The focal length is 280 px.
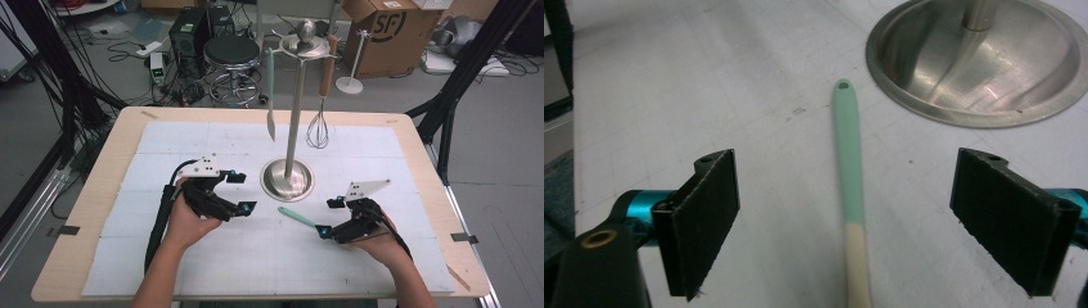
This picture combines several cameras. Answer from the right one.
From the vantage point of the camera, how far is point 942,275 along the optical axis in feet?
0.42

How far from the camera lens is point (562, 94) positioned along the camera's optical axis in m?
1.42

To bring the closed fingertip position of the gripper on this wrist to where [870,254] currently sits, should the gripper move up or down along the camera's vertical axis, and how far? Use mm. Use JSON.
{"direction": "down", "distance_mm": 44}

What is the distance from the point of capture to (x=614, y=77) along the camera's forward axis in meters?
0.26

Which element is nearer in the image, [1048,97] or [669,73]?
[1048,97]

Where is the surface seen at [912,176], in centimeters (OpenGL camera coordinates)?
(5.5, -1.3, -15.7)

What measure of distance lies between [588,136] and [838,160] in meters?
0.20

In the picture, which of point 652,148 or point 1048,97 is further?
point 652,148

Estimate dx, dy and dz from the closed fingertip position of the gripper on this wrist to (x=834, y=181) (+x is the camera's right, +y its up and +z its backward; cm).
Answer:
(0.2, -1.0, -5.1)

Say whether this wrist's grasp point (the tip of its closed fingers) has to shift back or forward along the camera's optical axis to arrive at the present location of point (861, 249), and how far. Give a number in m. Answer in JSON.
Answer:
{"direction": "forward", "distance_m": 0.026}

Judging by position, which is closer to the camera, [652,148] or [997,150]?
[997,150]

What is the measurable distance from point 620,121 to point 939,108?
242mm

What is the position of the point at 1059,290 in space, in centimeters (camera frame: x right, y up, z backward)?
(10.4, -5.9, -11.8)

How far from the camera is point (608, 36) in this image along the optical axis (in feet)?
1.00

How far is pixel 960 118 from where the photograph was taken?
0.17 metres

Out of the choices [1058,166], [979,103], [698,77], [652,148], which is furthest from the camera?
[698,77]

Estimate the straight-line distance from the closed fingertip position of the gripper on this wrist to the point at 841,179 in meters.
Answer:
0.05

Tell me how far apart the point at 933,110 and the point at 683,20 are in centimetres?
27.3

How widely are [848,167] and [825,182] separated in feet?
0.05

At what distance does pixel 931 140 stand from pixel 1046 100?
0.233 feet

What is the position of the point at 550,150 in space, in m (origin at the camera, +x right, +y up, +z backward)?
(-1.155, 0.012, -1.209)

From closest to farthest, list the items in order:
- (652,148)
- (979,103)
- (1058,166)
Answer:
(1058,166) → (979,103) → (652,148)

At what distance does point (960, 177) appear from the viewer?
0.320 feet

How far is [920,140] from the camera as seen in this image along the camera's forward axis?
0.17m

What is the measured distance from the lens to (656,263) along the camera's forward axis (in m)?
0.15

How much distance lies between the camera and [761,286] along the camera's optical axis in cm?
13.9

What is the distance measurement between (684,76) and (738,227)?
0.510 feet
